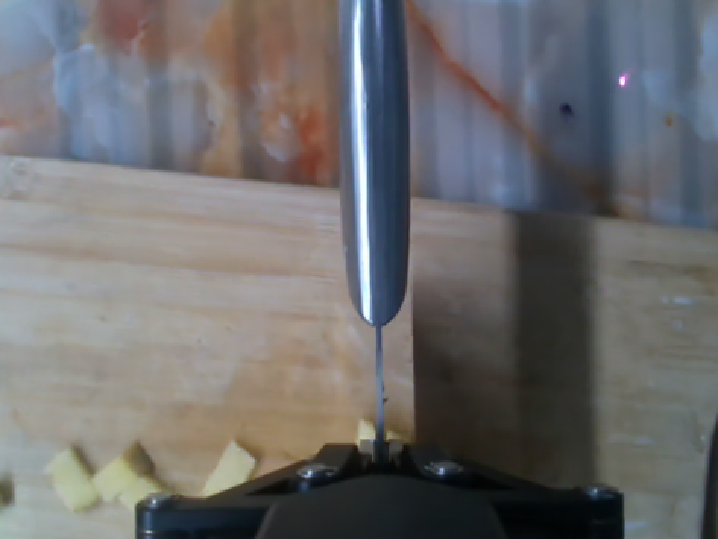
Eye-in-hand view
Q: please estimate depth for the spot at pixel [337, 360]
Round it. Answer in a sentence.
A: The spot at pixel [337, 360] sits about 30 centimeters away.
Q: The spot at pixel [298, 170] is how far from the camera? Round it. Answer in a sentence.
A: The spot at pixel [298, 170] sits about 31 centimeters away.
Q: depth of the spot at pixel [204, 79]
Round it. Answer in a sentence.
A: It's 31 centimeters away.
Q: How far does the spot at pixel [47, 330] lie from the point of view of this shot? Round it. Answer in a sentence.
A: It's roughly 30 centimeters from the lens.
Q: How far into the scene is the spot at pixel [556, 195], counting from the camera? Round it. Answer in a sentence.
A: It's roughly 31 centimeters from the lens.
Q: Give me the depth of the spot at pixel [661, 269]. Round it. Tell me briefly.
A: Roughly 29 centimeters.
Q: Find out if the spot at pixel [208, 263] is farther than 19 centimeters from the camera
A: Yes.
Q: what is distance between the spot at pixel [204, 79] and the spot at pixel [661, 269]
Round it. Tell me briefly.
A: Estimated: 22 centimeters.
